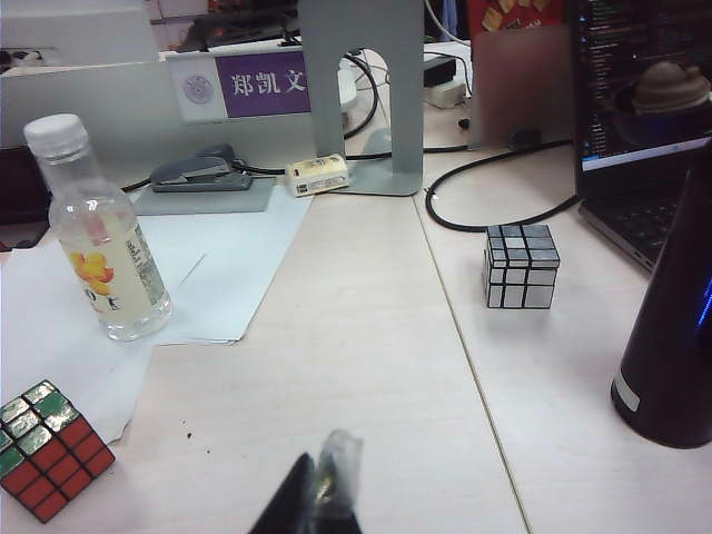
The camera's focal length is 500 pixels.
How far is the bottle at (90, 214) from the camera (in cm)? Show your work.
Physical size: about 20.3 cm
Opposite edges: (51, 116), (140, 336)
Apparent size = sqrt((140 - 51)^2 + (336 - 116)^2) = 237 px
Distance from the camera = focal length * physical size / apparent size = 500 * 20.3 / 237 = 42.8 cm
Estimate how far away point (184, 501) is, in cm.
34.8
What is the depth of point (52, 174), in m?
0.393
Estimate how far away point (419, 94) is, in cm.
64.4
